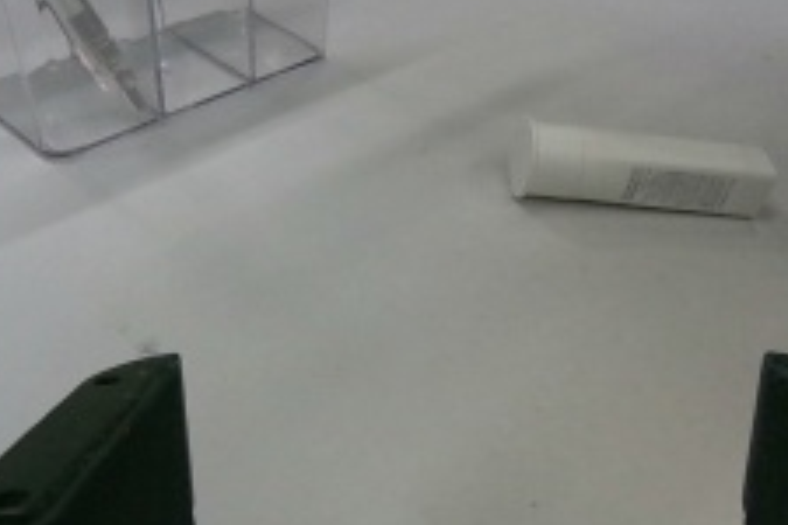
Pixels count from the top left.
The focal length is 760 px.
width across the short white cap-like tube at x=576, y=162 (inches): 0.9
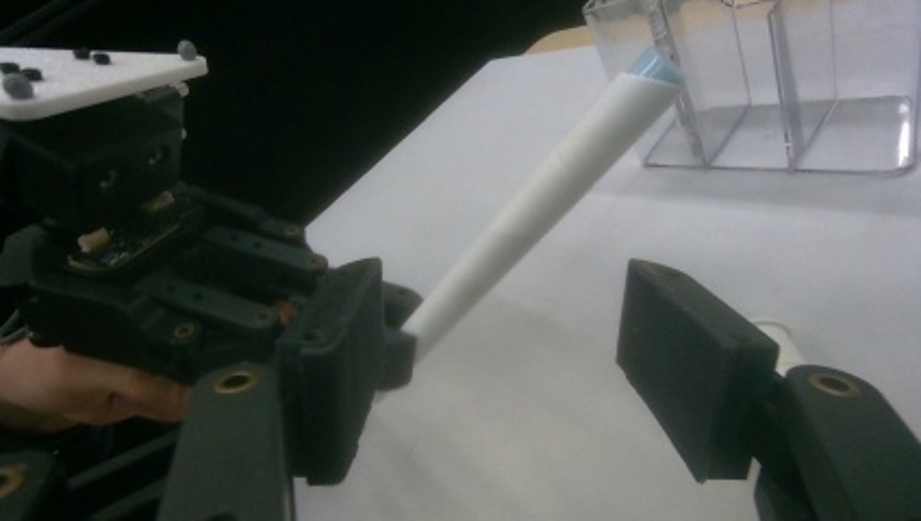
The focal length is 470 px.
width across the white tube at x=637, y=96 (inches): 0.4
